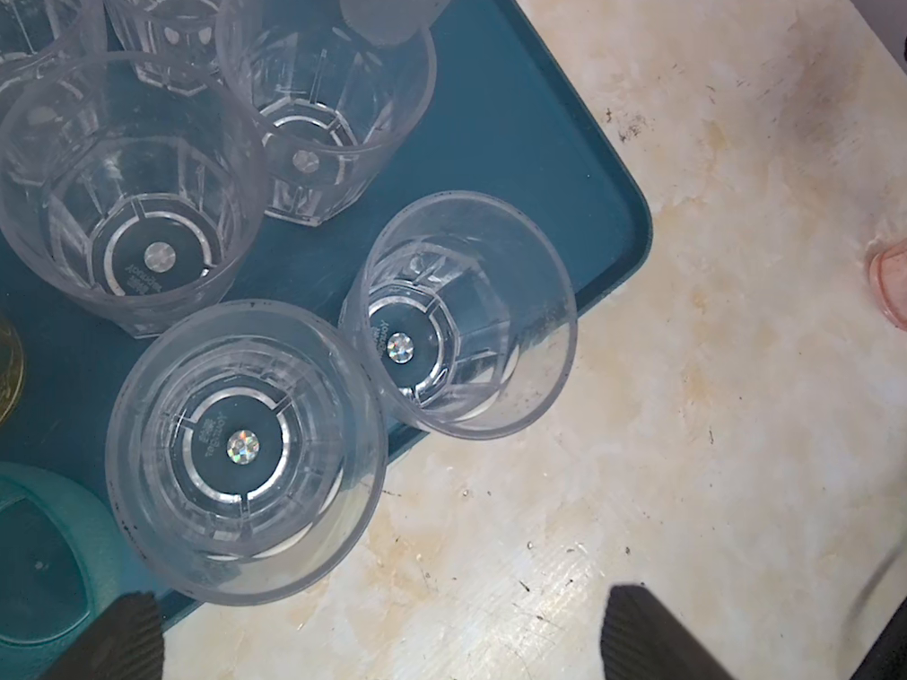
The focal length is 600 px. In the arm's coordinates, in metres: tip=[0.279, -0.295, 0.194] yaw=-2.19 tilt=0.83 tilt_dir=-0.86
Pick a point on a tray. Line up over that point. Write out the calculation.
Tray: pixel (508, 136)
Spot straight below the gripper: (271, 555)
Error right in the image ≈ 0.125 m
Error up in the image ≈ 0.208 m
Image right, in the arm's axes = (cos(yaw), sin(yaw)) = (cos(-2.19), sin(-2.19)) = (-0.580, -0.814)
Image up, in the arm's axes = (-sin(yaw), cos(yaw)) = (0.814, -0.580)
Move = error right × image right + error up × image up = 0.125 × (-0.580, -0.814) + 0.208 × (0.814, -0.580) = (0.097, -0.222) m
Target = tip + move = (0.279, -0.295) + (0.097, -0.222) = (0.376, -0.517) m
Length of the move = √(0.097² + (-0.222)²) = 0.242 m
Lined up to begin with (within 0.02 m)? 0.242 ≥ 0.02, so no
